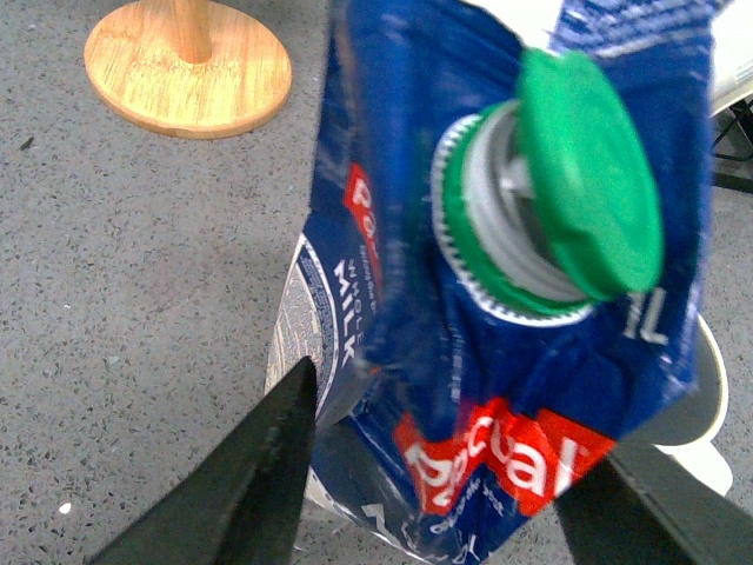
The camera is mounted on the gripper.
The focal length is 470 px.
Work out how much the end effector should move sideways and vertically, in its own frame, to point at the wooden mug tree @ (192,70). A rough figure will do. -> Shift 0.13 meters left and 0.04 meters up.
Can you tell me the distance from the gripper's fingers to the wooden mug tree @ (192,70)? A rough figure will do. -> Looks like 0.29 meters.
